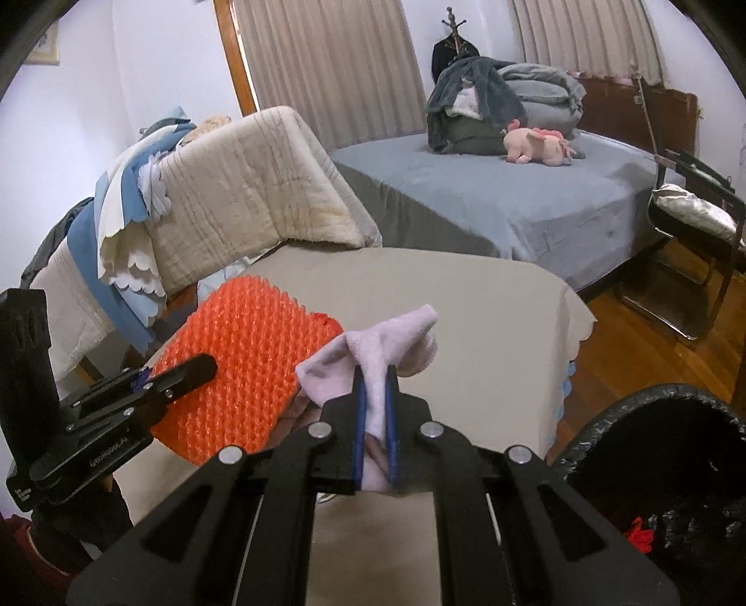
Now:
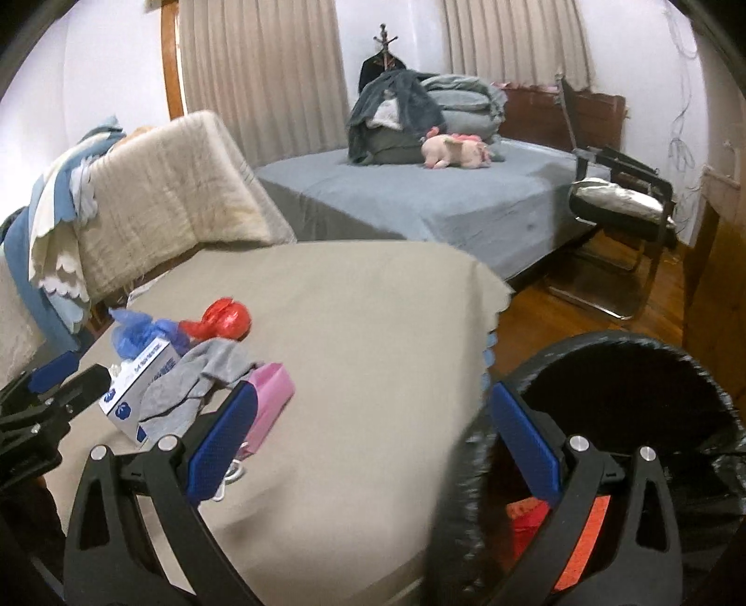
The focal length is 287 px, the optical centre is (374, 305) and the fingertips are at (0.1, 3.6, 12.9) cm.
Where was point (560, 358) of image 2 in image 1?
[631, 412]
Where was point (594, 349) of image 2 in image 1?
[661, 403]
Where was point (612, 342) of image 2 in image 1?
[679, 397]
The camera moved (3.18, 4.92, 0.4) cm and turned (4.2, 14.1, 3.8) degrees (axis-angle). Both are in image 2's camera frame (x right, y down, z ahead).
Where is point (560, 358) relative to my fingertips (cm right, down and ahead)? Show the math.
In image 1: (631, 412)
Lens distortion: too large to triangulate
Depth by eye: about 20.7 cm
Right of the camera: about 16.1 cm
Down from the camera: about 4.6 cm
From the fingertips = (right, down, depth) - fingertips = (16.1, 4.6, 20.7) - (0.1, 3.6, 12.9) = (16.0, 1.0, 7.8) cm
Between the fingers? no
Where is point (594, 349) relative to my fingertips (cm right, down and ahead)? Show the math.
In image 1: (661, 403)
Lens distortion: too large to triangulate
Depth by eye: about 20.9 cm
Right of the camera: about 20.7 cm
Down from the camera: about 4.1 cm
From the fingertips = (right, down, depth) - fingertips = (20.7, 4.1, 20.9) - (0.1, 3.6, 12.9) = (20.6, 0.5, 8.0) cm
Between the fingers? no
